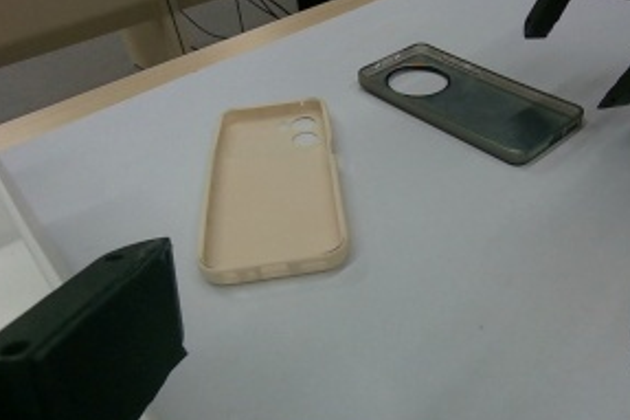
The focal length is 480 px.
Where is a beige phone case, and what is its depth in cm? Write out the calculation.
Pixel: (273, 225)
Edges: (206, 200), (337, 181)
Span in the image = √((337 − 206)² + (200 − 181)²) = 132 px
Physical span ≈ 8.2 cm
Depth = focal length × physical span / span in the image = 480 × 8.2 / 132 = 29.8 cm
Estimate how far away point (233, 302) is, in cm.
24.0
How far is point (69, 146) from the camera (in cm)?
35.9
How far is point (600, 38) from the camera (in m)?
0.44
